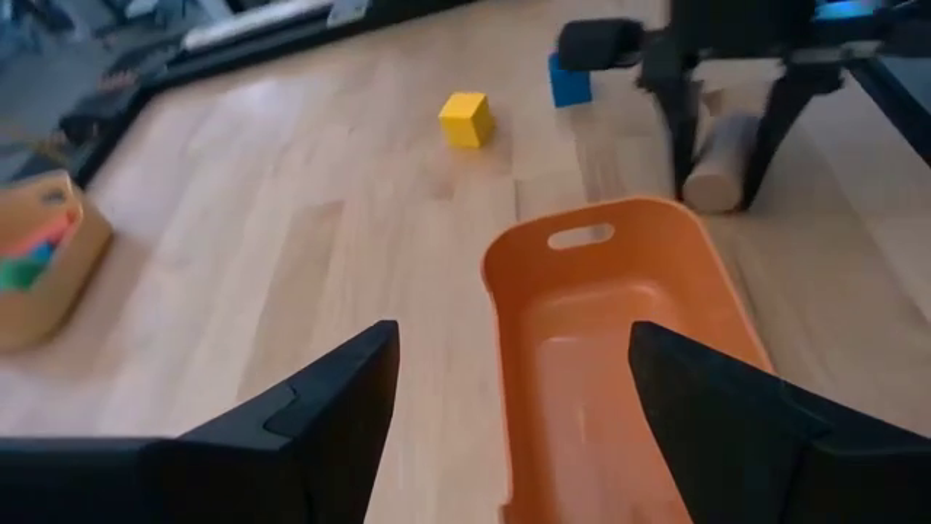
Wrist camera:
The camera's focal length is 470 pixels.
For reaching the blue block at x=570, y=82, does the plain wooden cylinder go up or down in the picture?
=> Up
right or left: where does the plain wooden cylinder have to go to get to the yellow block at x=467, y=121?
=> Left
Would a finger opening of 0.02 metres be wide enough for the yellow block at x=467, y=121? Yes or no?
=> No
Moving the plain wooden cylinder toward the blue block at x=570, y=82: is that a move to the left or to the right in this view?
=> Left
